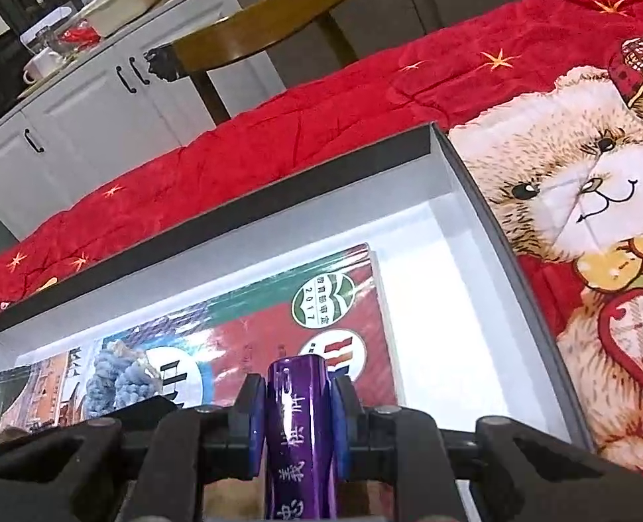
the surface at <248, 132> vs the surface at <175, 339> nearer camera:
surface at <175, 339>
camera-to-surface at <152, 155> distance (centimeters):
172.4
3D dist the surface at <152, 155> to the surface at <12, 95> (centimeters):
62.9
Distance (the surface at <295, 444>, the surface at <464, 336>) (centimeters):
8.8
